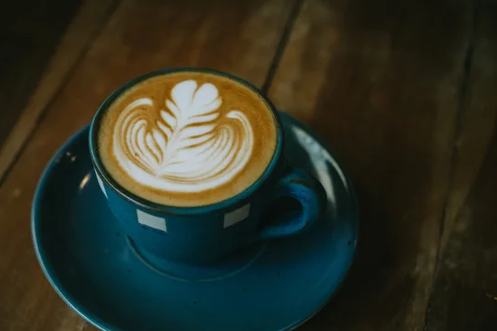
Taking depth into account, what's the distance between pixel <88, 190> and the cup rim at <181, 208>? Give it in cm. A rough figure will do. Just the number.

9

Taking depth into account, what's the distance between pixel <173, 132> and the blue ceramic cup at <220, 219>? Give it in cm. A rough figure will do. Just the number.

5

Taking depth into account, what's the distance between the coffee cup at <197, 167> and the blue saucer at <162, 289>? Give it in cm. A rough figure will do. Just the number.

7

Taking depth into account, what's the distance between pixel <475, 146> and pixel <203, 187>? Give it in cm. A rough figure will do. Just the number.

19

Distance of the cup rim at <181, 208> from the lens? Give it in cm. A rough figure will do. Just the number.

34

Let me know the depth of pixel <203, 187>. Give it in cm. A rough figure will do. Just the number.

35

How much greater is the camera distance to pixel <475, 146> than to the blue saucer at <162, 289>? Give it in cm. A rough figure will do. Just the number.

7

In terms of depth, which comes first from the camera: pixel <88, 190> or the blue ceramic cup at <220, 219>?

blue ceramic cup at <220, 219>

